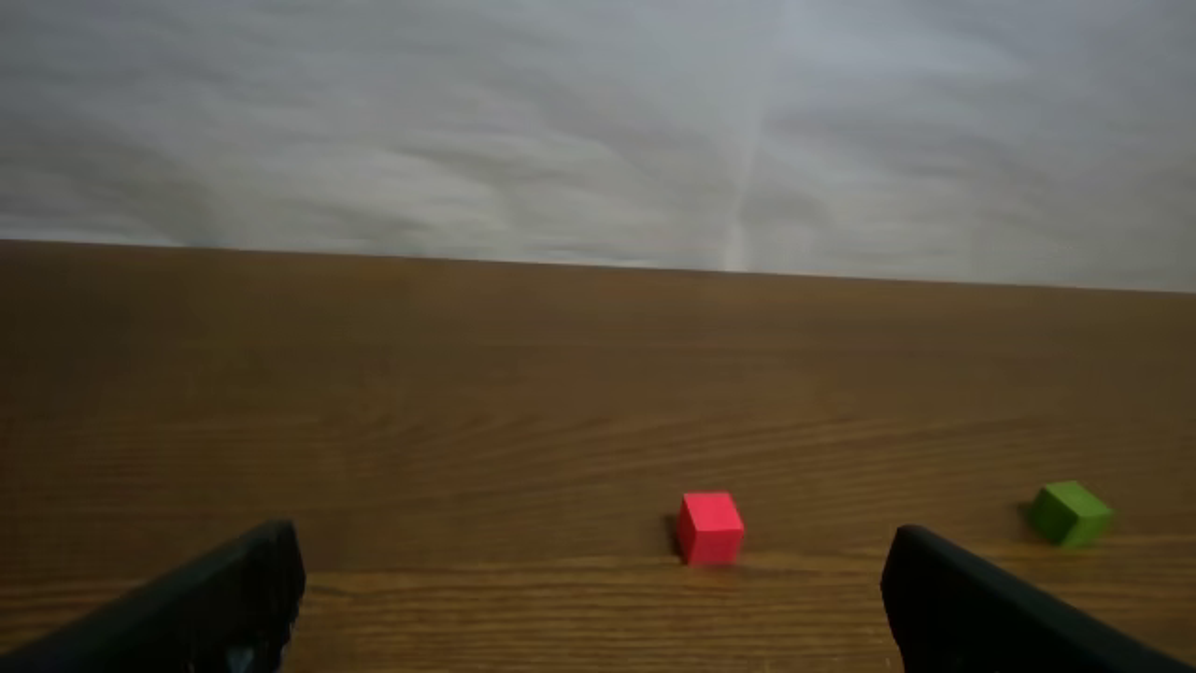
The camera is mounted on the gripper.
**Question:** Can you tell how far the green cube located at (1069, 513) is from the camera (centimetres)? No need to be exact.
**Answer:** 35

**Question:** The red cube located at (707, 522) width (centimetres)? No need to be exact.
**Answer:** 3

